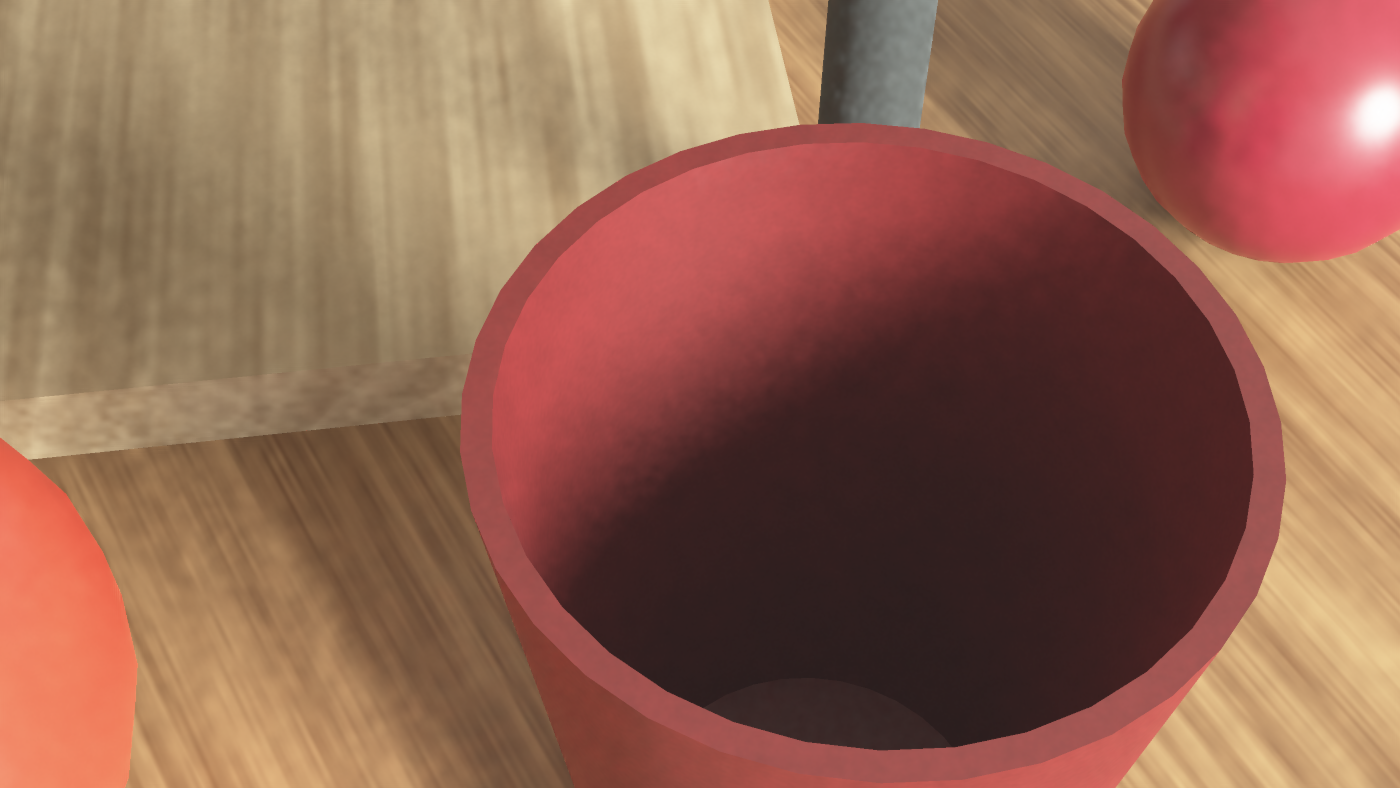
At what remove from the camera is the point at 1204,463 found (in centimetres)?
18.8

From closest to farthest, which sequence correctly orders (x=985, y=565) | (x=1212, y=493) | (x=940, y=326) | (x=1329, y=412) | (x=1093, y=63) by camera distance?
(x=1212, y=493), (x=940, y=326), (x=985, y=565), (x=1329, y=412), (x=1093, y=63)

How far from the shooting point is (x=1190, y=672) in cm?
16.1

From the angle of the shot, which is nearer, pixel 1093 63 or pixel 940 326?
pixel 940 326

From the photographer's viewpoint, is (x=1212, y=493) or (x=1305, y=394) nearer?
(x=1212, y=493)

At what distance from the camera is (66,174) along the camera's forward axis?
314 mm

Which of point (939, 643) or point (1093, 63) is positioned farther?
point (1093, 63)

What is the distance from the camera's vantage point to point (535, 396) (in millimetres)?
193

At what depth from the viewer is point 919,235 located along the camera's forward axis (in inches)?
8.20

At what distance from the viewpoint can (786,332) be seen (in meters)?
0.220

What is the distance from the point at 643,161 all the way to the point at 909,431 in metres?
0.104

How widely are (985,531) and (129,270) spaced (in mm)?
150

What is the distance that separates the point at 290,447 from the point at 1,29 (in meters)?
0.104

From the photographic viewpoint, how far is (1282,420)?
0.304 metres

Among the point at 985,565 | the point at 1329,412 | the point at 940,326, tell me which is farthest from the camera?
the point at 1329,412

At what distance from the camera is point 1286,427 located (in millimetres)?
303

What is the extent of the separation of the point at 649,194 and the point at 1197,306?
2.27 inches

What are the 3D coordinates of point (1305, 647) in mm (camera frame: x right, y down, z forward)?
(91, 38, 277)

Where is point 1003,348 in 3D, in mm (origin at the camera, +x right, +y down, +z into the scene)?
(35, -5, 214)

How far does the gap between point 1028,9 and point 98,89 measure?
177 mm

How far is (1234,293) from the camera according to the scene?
321 mm

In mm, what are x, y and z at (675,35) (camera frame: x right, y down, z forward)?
(-4, -65, 337)
